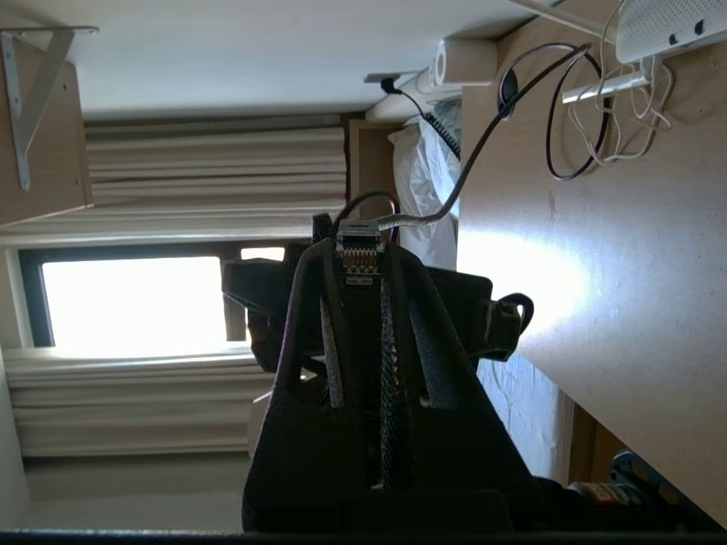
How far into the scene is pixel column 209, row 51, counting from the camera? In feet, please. 3.1 ft
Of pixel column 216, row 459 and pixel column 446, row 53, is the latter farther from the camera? no
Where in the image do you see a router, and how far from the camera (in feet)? column 687, row 23, 1.4 ft
